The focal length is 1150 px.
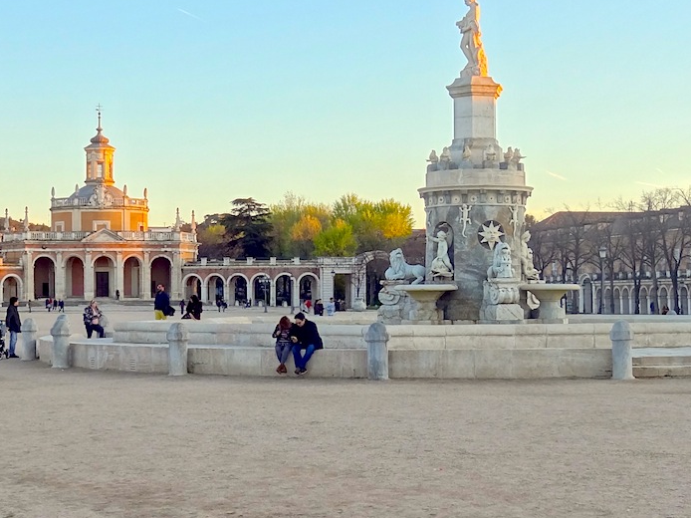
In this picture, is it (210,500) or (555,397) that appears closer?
(210,500)

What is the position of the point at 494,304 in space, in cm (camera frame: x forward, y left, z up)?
(2419, -315, -96)

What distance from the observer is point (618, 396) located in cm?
1616

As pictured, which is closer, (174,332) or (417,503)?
(417,503)

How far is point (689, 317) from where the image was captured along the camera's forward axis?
92.6ft

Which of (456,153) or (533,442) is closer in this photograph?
(533,442)

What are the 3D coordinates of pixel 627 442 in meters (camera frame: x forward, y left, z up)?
(11.67, -2.89, -1.88)

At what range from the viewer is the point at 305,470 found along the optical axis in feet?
33.3

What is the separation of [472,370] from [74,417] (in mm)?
7359

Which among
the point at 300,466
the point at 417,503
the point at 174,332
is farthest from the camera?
the point at 174,332

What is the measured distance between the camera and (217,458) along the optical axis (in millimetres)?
10864

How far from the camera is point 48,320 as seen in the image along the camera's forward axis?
61908 mm

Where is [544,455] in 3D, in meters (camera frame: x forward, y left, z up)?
(10.87, -1.89, -1.87)

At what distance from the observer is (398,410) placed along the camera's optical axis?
14707 mm

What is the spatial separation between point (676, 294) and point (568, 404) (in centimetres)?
5676

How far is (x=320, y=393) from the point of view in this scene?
56.0ft

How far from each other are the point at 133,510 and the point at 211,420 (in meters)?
5.34

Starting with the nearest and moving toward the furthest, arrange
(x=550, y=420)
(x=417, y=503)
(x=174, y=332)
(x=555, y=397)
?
(x=417, y=503) → (x=550, y=420) → (x=555, y=397) → (x=174, y=332)

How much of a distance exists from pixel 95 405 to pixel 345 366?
17.6 ft

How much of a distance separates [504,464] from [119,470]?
3461 mm

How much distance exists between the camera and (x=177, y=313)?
2991 inches

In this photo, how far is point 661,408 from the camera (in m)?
14.7

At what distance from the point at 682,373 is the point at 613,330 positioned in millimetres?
1802
